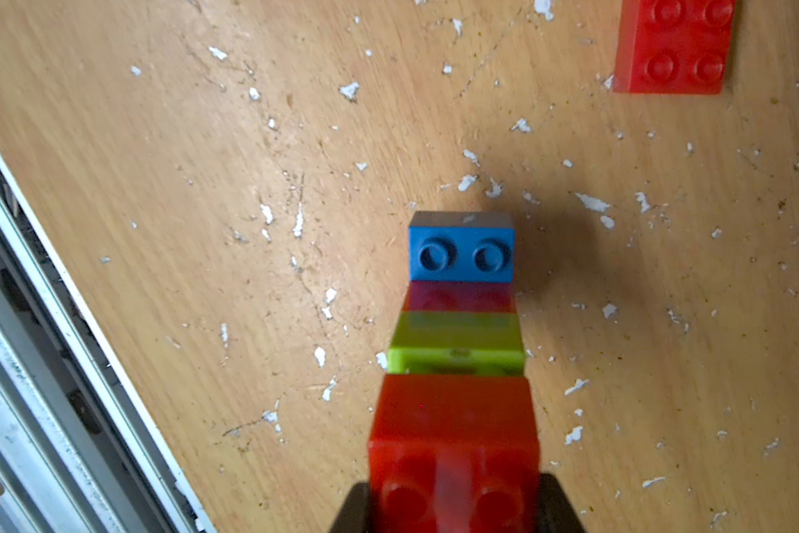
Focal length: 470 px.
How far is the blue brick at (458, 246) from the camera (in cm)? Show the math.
Real size ~ 3.1 cm
Endpoints: (409, 246), (514, 248)
Size in pixels = sqrt((514 - 409)**2 + (248 - 246)**2) = 105 px
Distance = focal length * real size / size in pixels = 470 * 3.1 / 105 = 13.9 cm
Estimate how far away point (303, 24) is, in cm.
17.9
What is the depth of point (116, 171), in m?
0.200
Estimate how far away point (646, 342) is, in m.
0.205
